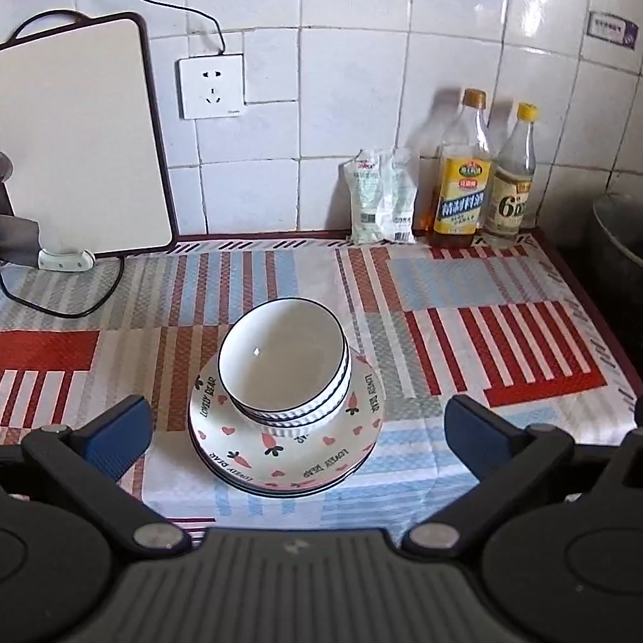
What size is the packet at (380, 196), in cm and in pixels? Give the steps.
Real size ~ 14.5 cm
Endpoints: (378, 149), (382, 242)
Size in the image = sqrt((382 - 378)**2 + (242 - 149)**2) = 93 px
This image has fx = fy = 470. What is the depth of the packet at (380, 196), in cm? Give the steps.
Depth = focal length * real size / size in the image = 470 * 14.5 / 93 = 73.3 cm
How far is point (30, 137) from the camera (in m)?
0.584
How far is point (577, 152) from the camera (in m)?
0.706
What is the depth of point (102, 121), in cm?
58.9
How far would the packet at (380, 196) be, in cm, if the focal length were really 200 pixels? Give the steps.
Depth = focal length * real size / size in the image = 200 * 14.5 / 93 = 31.2 cm
